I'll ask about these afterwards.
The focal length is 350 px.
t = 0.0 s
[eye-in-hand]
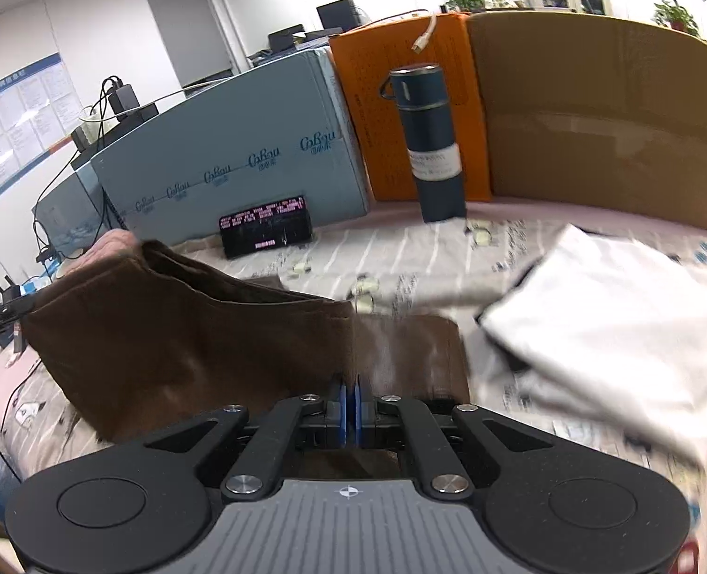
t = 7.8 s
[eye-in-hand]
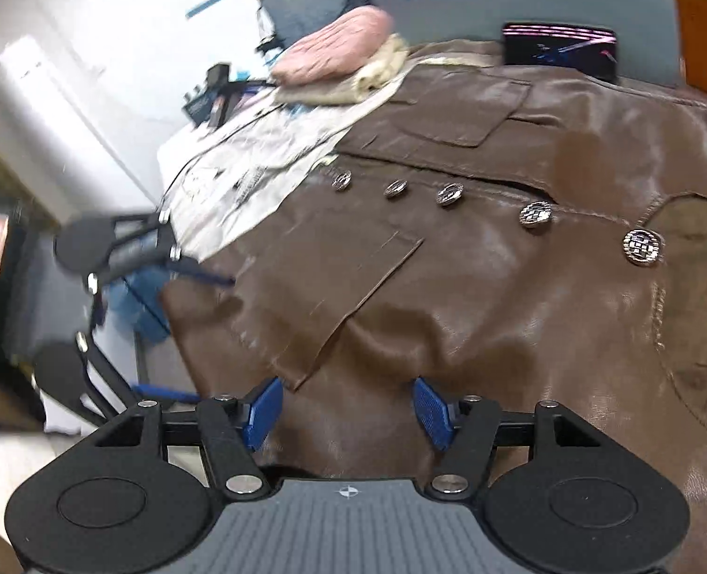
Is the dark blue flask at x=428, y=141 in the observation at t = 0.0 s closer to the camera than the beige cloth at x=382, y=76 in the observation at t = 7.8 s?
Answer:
Yes
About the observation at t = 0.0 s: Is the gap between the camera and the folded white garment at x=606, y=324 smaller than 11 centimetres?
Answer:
No
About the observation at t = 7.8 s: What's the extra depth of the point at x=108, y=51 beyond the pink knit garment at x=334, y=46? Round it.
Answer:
95 centimetres
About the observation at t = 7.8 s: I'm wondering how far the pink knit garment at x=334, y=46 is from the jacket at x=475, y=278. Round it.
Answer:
44 centimetres
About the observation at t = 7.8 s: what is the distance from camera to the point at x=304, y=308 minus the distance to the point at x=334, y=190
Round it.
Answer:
-9 centimetres
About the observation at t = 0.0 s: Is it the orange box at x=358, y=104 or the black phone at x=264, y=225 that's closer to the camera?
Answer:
The orange box
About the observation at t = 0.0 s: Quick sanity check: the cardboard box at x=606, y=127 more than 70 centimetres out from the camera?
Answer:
No
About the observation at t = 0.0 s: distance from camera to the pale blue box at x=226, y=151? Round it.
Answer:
49 centimetres
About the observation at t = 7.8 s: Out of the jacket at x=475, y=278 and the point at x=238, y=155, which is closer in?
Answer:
The jacket at x=475, y=278
